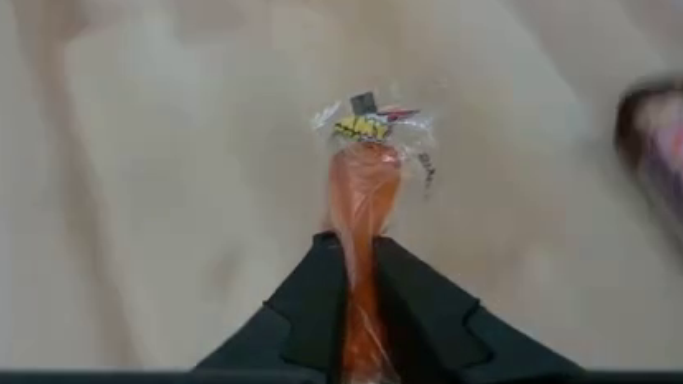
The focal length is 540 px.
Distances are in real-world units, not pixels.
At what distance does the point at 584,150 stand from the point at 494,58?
0.159 feet

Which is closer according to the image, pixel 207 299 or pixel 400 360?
pixel 400 360

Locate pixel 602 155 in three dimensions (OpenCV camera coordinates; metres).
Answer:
(0.092, -0.013, 0.194)

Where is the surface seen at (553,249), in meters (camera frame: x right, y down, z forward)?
(0.068, 0.018, 0.177)

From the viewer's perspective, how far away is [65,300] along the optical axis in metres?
0.16

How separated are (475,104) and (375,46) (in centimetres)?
4.5

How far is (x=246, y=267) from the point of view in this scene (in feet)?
0.55

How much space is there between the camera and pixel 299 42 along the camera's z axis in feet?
0.68

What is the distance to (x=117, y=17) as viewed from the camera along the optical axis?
205 mm

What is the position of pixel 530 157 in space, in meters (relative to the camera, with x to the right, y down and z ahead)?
(0.066, -0.012, 0.192)

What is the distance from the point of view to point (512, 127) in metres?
0.20

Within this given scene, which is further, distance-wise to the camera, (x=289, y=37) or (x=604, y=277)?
(x=289, y=37)

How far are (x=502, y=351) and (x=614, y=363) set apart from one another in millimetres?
121

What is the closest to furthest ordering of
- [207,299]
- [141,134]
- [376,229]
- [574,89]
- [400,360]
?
1. [400,360]
2. [376,229]
3. [207,299]
4. [141,134]
5. [574,89]

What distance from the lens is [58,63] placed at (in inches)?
7.61

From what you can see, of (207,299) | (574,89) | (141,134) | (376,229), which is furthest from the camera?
(574,89)

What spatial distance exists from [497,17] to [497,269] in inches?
4.24

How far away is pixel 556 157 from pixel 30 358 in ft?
0.59

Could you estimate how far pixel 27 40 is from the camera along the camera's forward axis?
0.20 m

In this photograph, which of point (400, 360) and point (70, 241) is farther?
point (70, 241)

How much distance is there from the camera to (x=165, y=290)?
161 millimetres

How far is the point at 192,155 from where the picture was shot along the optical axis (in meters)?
0.18

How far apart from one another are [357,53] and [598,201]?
0.330 feet
